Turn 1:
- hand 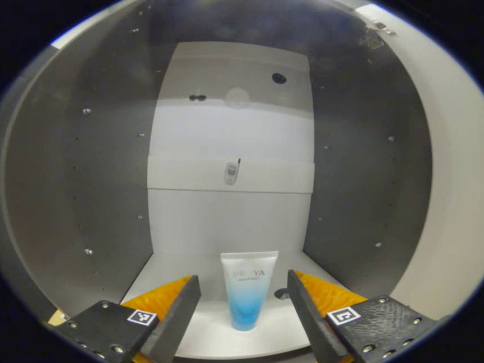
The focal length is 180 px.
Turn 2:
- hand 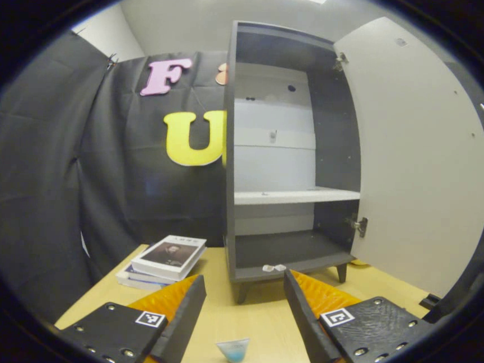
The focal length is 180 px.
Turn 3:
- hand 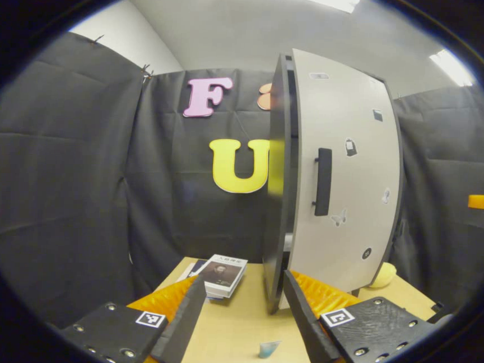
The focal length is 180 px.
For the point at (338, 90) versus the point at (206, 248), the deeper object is the point at (206, 248).
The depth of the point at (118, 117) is 78.7 cm.
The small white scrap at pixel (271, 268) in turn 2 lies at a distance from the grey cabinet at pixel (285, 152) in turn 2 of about 48.8 cm.
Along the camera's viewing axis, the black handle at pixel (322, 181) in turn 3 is 38.6 cm out.
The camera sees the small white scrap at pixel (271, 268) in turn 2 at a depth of 38.4 cm.
